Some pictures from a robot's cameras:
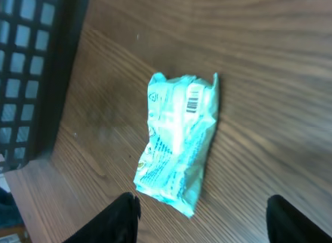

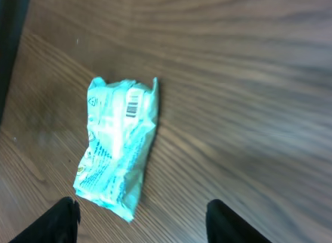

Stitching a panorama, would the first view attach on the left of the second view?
Yes.
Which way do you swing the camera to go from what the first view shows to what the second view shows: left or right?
Right.
